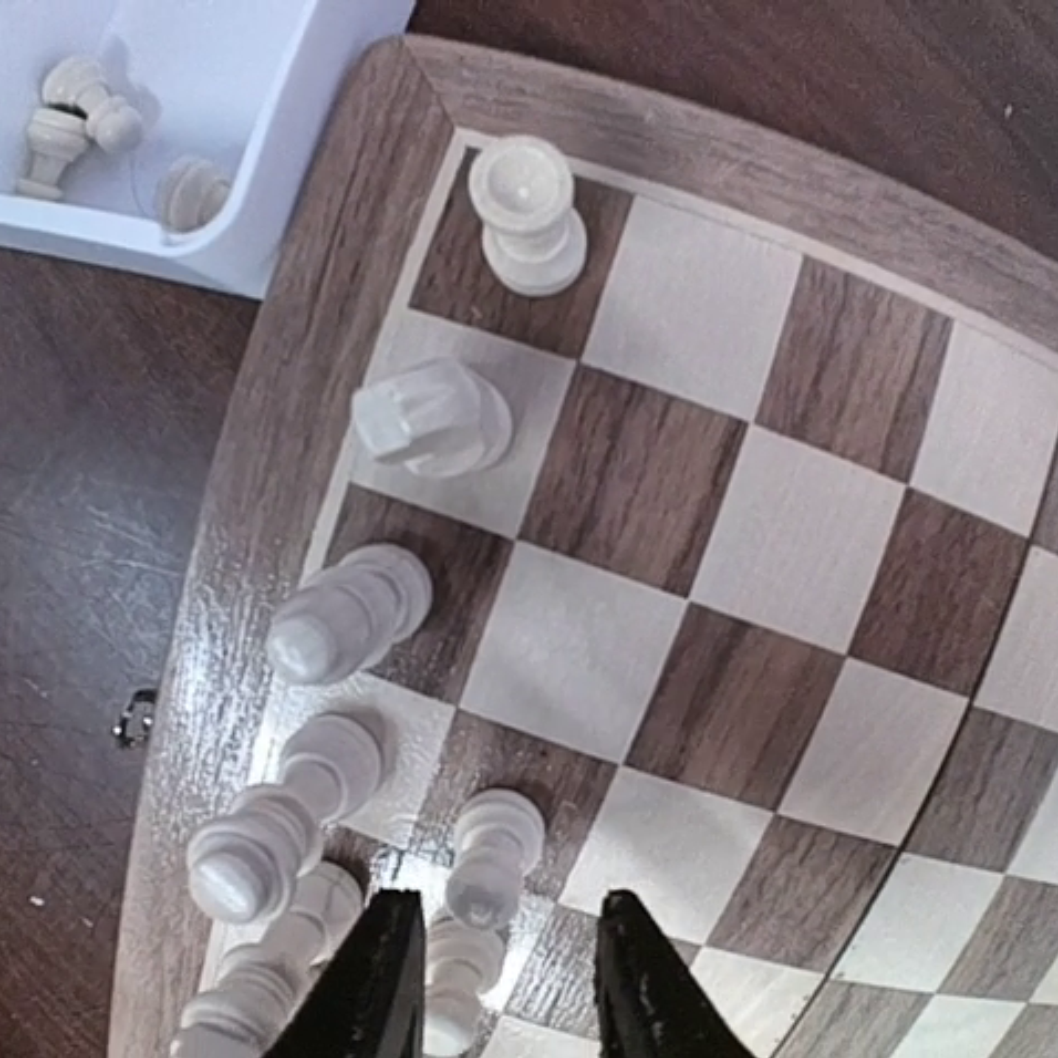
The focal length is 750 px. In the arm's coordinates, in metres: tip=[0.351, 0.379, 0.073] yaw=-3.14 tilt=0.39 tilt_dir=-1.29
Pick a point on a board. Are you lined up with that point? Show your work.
Board: at (813, 585)
Where the gripper would land: (516, 866)
Offset right in the picture ≈ 0.049 m
Offset up in the picture ≈ 0.042 m
Picture right, in the arm's axes = (cos(yaw), sin(yaw)) = (cos(-3.14), sin(-3.14)) = (-1.000, -0.002)
Picture up, in the arm's axes = (-sin(yaw), cos(yaw)) = (0.002, -1.000)
Move = offset right * picture right + offset up * picture up = 0.049 * (-1.000, -0.002) + 0.042 * (0.002, -1.000) = (-0.049, -0.042) m
Goal = tip + move = (0.351, 0.379) + (-0.049, -0.042) = (0.302, 0.337) m
Distance to move = sqrt((-0.049)^2 + (-0.042)^2) = 0.065 m
Lined up (within 0.02 m)? 0.065 >= 0.02, so no
